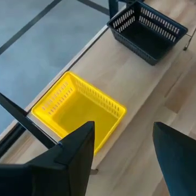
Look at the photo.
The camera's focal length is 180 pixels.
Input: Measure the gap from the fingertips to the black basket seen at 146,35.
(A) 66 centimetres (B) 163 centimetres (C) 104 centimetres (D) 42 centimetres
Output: (D) 42 centimetres
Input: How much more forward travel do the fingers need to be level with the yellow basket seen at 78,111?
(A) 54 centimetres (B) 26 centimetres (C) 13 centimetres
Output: (B) 26 centimetres
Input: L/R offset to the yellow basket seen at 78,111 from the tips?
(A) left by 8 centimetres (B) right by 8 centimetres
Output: (A) left by 8 centimetres
